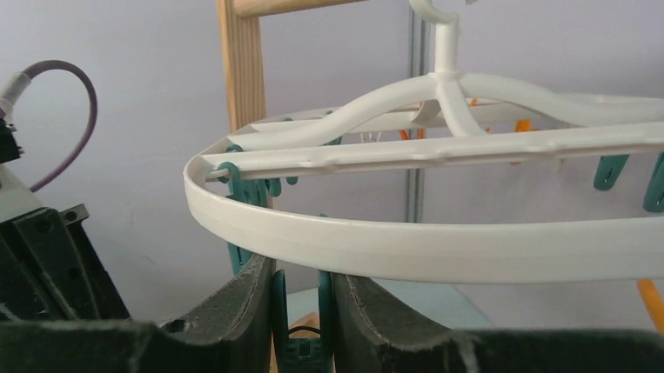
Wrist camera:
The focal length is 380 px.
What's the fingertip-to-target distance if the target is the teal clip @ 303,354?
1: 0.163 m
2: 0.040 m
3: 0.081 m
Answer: 2
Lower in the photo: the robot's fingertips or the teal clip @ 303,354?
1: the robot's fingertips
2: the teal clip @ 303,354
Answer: 2
